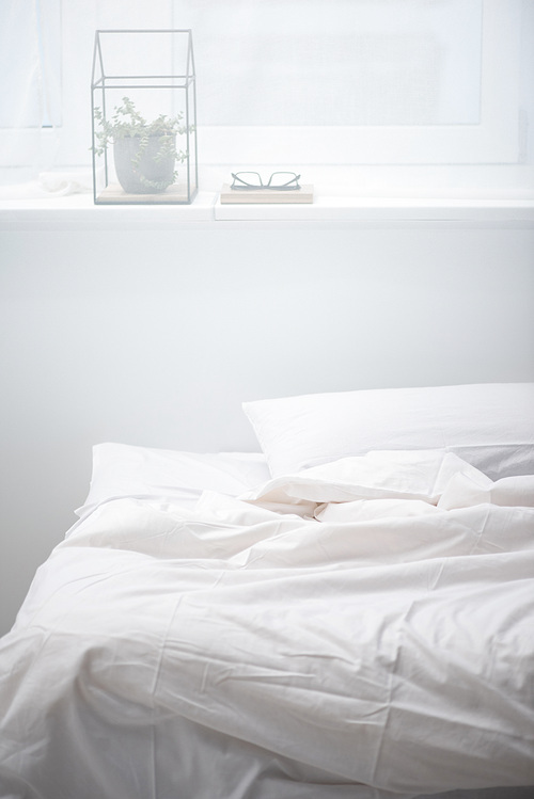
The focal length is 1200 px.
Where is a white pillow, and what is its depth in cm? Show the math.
Location: (168, 475)
Edges: (91, 479), (268, 470)
Apparent span = √((268 − 91)² + (479 − 470)²) = 177 px
True span ≈ 35.5 cm
Depth = focal length × true span ÷ apparent span = 1200 × 35.5 ÷ 177 = 240.7 cm
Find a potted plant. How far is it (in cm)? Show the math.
Location: (140, 147)
Edges: (98, 108), (171, 184)
Apparent span = √((171 − 98)² + (184 − 108)²) = 105 px
True span ≈ 21.0 cm
Depth = focal length × true span ÷ apparent span = 1200 × 21.0 ÷ 105 = 240.0 cm
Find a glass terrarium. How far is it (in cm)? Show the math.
Location: (144, 117)
Edges: (144, 30), (144, 201)
Apparent span = 201 − 30 = 171 px
True span ≈ 34.5 cm
Depth = focal length × true span ÷ apparent span = 1200 × 34.5 ÷ 171 = 242.1 cm
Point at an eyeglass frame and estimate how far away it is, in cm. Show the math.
Location: (267, 184)
Edges: (234, 181), (298, 181)
Apparent span = 298 − 234 = 64 px
True span ≈ 13.2 cm
Depth = focal length × true span ÷ apparent span = 1200 × 13.2 ÷ 64 = 247.5 cm
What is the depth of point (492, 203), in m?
2.498
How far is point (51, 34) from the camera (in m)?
2.422
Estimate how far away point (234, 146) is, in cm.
250.0
